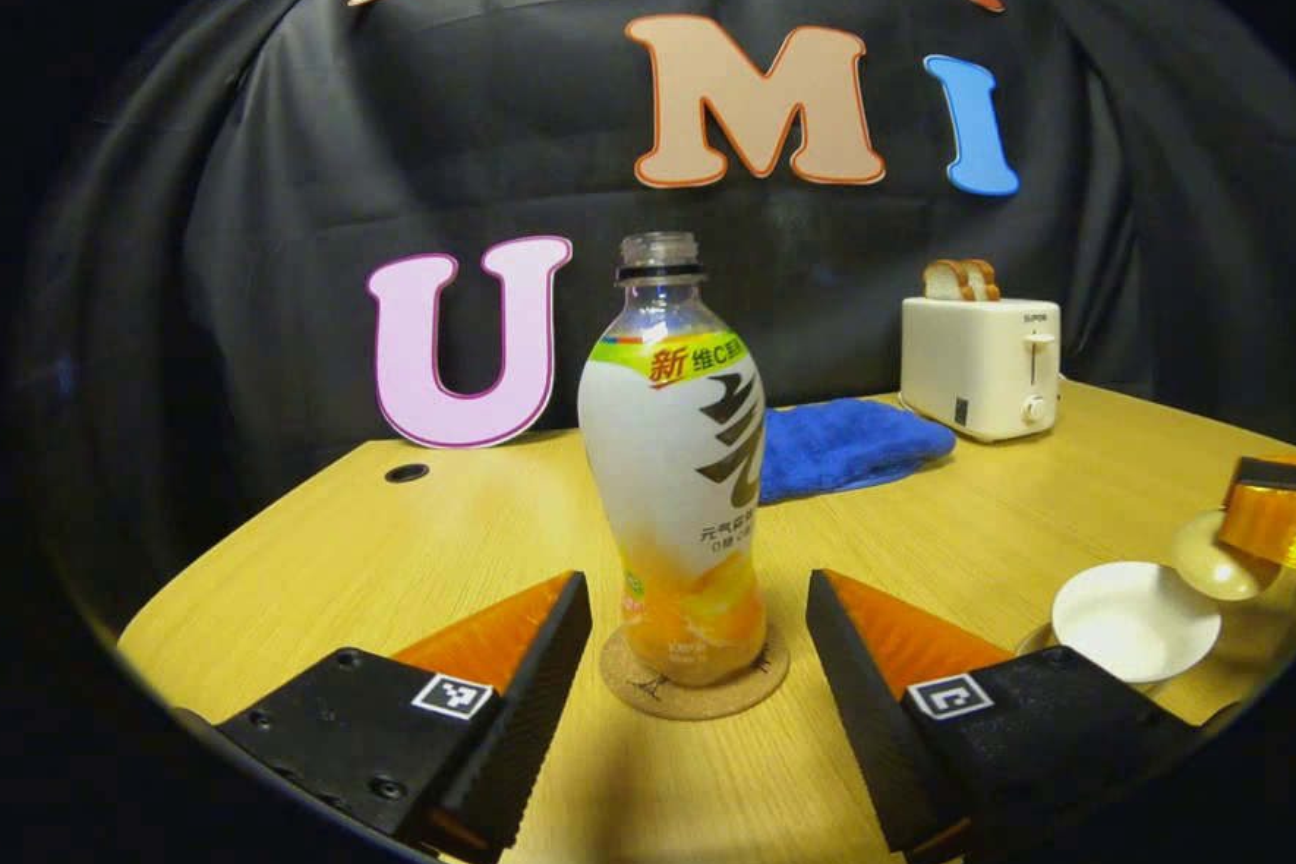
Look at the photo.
1. Suppose the picture is rotated 270 degrees counterclockwise. Is the blue cloth at (850,444) then in the bottom or top half?
A) bottom B) top
A
2. Is the bottle at (674,403)'s pixel column index in the image higher than the white toaster at (978,371)'s?
A) yes B) no
B
3. If a pan meant to centre the blue cloth at (850,444) went the right way but far too far, which edge of the view would the blue cloth at (850,444) drift toward, right or left?
A) left B) right
A
4. If the bottle at (674,403) tows the white toaster at (978,371) behind it, which way is the pair heading in the image, right or left?
A) right B) left
B
